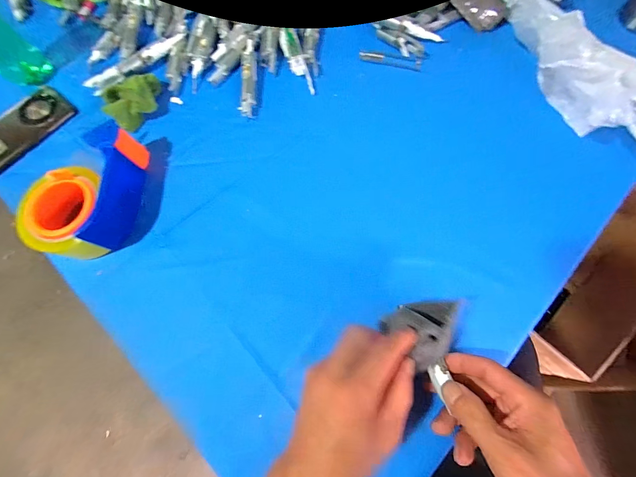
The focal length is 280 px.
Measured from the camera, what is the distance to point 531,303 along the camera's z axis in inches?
12.90

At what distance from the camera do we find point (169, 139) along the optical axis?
39.1 cm

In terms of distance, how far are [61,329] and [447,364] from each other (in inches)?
52.54

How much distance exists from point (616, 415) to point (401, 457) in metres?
1.05

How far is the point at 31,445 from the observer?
871 millimetres

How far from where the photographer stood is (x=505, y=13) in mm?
426

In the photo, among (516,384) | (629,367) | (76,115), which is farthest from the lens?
(629,367)

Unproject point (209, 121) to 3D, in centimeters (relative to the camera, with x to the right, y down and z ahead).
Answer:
(-15.5, -16.7, 40.2)

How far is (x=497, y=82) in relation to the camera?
0.42 meters

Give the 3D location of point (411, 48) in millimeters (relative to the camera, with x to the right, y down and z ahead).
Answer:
(141, -286, 423)

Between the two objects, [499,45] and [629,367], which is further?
[629,367]

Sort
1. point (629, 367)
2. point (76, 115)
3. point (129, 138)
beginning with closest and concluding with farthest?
point (129, 138) → point (76, 115) → point (629, 367)

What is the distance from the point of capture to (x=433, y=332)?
0.852 ft

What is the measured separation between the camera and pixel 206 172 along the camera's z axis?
0.38 m

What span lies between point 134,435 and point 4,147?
0.88m

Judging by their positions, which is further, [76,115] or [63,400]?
[63,400]

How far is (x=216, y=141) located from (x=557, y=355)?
2.201ft

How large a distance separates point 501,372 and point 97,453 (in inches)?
44.64

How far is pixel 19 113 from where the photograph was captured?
40.4 centimetres

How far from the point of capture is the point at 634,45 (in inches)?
19.22

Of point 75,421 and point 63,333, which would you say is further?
point 63,333

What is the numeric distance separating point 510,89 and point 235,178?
417mm

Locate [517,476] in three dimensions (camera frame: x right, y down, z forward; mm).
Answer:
(147, 175, 207)
